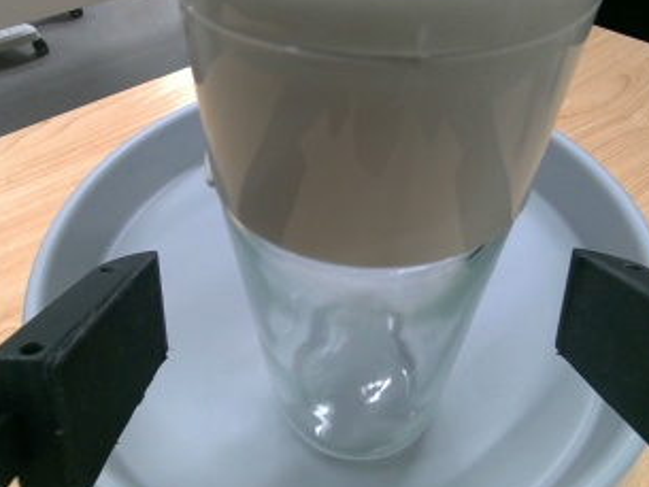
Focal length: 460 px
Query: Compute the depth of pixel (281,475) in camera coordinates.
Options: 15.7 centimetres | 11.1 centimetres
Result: 15.7 centimetres
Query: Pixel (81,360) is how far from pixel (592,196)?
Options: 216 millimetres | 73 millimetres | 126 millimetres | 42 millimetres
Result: 216 millimetres
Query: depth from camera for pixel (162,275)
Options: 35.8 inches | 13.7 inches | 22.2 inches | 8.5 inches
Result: 8.5 inches
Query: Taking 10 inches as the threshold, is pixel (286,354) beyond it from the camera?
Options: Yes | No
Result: No
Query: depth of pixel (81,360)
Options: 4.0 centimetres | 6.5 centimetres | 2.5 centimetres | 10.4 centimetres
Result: 6.5 centimetres
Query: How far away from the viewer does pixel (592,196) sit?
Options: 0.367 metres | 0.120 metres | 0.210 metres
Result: 0.210 metres
